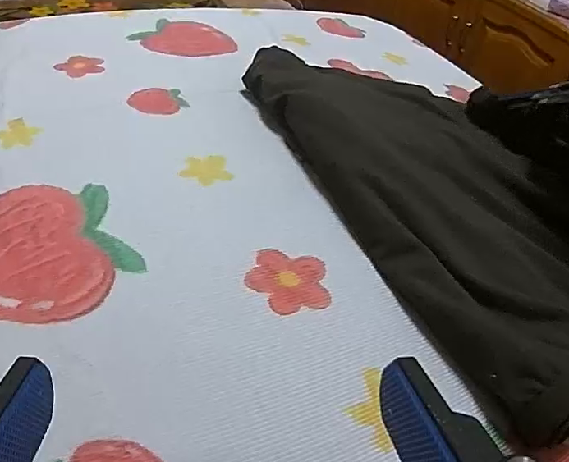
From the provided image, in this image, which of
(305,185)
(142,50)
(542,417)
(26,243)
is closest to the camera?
(542,417)

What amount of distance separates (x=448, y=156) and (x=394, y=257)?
9.7 centimetres

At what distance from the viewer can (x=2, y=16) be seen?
0.997 meters

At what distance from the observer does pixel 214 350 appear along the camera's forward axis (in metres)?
0.167

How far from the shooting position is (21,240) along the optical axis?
0.600 ft

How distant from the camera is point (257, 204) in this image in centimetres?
23.3

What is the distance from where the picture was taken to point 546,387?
0.162 metres

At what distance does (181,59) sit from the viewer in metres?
0.339

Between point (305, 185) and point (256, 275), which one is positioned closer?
point (256, 275)

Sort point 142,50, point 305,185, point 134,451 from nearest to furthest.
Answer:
point 134,451, point 305,185, point 142,50

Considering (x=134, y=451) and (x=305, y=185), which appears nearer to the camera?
(x=134, y=451)

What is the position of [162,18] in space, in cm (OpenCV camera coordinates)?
(-10.0, -18.3, 39.9)

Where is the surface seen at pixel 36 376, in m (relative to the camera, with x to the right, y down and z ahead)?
(-0.053, 0.032, 0.098)

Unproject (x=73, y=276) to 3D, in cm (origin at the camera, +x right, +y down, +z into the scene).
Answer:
(-7.8, 1.7, 17.6)

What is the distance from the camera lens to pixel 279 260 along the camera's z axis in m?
0.209

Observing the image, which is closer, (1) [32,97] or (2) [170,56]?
(1) [32,97]

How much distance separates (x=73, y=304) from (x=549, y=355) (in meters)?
0.180

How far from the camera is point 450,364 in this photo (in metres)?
0.186

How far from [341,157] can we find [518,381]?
137mm

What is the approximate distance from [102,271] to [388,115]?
0.196 meters

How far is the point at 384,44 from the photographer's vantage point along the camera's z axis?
457 millimetres

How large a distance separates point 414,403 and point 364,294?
10.5 cm

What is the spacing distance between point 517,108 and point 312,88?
0.423 feet
